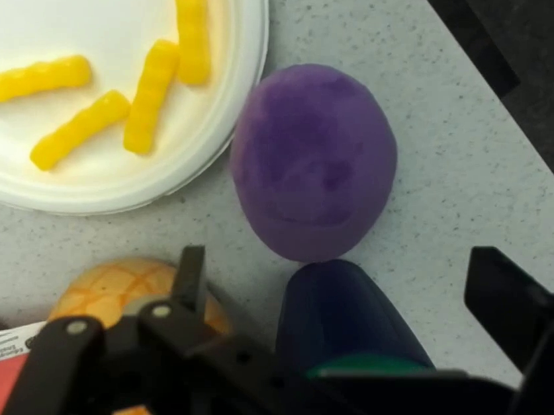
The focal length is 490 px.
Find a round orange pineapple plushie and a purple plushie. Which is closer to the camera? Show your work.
Round orange pineapple plushie: at (126, 279), depth ≈ 22.7 cm
Purple plushie: at (314, 151), depth ≈ 17.6 cm
Depths: 17.6 < 22.7
Closer to the camera: purple plushie
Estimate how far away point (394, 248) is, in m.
0.269
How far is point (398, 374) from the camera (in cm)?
9.7
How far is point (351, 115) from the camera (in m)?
0.178
